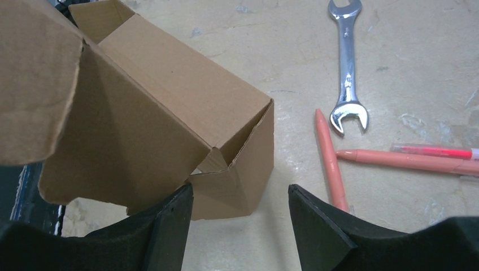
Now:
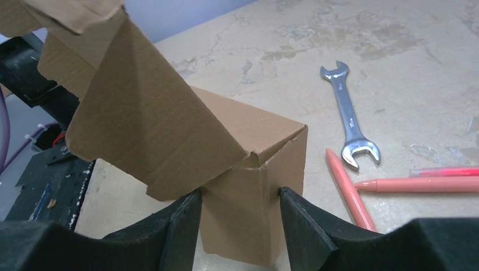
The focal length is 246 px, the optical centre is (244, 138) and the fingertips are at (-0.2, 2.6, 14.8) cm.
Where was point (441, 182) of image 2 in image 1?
[418, 160]
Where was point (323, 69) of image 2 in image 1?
[332, 5]
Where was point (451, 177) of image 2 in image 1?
[429, 156]
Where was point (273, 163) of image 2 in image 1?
[240, 158]
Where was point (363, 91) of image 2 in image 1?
[370, 40]
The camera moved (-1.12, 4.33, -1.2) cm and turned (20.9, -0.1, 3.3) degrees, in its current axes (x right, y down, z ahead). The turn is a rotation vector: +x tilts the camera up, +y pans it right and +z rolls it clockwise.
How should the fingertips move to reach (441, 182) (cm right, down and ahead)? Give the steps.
In image 1: (418, 160)
Lens distortion: small
Corrected for the turn = (418, 160) rotated by (-20.9, 0.1, -3.3) degrees = (440, 246)
Parallax in y = 246 − 182 = 64 px
Pixels from centre = 246 − 138 = 108 px
Depth = (focal length × move down − pixels from centre × move ahead) ÷ parallax = (246 × 4.33 − 108 × (-1.2)) ÷ 64 = (1065.18 − (-129.6)) ÷ 64 = 1194.78 ÷ 64 = 18.7 cm
Right of the camera ≈ 15.2 cm
Down from the camera ≈ 3.3 cm
From the fingertips = (right, down, depth) − fingertips = (15.2, 3.3, 18.7) − (-0.2, 2.6, 14.8) = (15.4, 0.7, 3.9) cm
Would the fingertips close on that exact spot? no
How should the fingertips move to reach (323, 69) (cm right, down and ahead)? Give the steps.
In image 1: (332, 5)
Lens distortion: small
Corrected for the turn = (332, 5) rotated by (-20.9, 0.1, -3.3) degrees = (318, 101)
Parallax in y = 101 − 69 = 32 px
Pixels from centre = 101 − 138 = -37 px
Depth = (focal length × move down − pixels from centre × move ahead) ÷ parallax = (246 × 4.33 − (-37) × (-1.2)) ÷ 32 = (1065.18 − 44.4) ÷ 32 = 1020.78 ÷ 32 = 31.9 cm
Right of the camera = (x − centre x) × depth ÷ focal length = (323 − 244) × 31.9 ÷ 246 = 10.2 cm
Down from the camera = (y − centre y) × depth ÷ focal length = (69 − 138) × 31.9 ÷ 246 = -8.9 cm
From the fingertips = (right, down, depth) − fingertips = (10.2, -8.9, 31.9) − (-0.2, 2.6, 14.8) = (10.4, -11.5, 17.1) cm
Would the fingertips close on that exact spot? no
